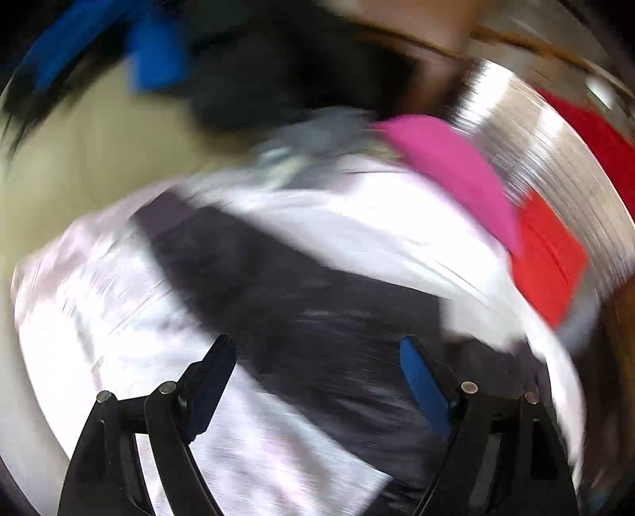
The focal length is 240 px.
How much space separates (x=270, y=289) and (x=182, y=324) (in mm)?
106

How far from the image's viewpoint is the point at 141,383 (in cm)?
17.6

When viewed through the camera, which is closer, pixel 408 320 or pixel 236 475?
pixel 236 475

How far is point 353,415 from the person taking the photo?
181 mm

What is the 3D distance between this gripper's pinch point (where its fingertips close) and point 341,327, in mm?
116

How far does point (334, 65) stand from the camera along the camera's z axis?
30.9 centimetres

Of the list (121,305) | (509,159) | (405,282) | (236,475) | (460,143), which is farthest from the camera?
(509,159)

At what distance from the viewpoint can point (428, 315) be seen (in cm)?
26.1

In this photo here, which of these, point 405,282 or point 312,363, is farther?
point 405,282

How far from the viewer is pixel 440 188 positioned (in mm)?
471

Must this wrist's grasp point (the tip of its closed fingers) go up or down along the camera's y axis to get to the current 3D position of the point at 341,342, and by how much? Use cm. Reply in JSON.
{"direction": "down", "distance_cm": 3.3}

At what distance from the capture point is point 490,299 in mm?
408

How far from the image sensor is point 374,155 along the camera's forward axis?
48.4 cm

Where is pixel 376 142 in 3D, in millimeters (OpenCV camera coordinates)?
(131, -289, 473)

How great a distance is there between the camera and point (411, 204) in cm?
47.9

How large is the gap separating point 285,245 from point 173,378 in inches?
8.23

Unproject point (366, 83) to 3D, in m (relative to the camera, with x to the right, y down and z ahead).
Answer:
(0.107, -0.405, 0.398)

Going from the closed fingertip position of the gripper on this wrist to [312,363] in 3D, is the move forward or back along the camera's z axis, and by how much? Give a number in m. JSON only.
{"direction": "forward", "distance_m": 0.086}

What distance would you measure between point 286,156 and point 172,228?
23.4cm

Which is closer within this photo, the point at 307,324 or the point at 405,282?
the point at 307,324

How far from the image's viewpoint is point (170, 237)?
10.61 inches

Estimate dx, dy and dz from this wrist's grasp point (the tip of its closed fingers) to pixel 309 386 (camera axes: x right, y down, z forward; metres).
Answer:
(-0.006, 0.066, 0.071)

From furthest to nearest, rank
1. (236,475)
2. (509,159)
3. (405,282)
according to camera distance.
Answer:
(509,159), (405,282), (236,475)

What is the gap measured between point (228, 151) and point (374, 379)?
0.40 meters

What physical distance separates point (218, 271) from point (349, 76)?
41.8cm

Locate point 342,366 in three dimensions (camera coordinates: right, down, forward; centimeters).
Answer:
(2.3, 8.6, 21.2)

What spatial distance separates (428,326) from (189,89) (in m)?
0.45
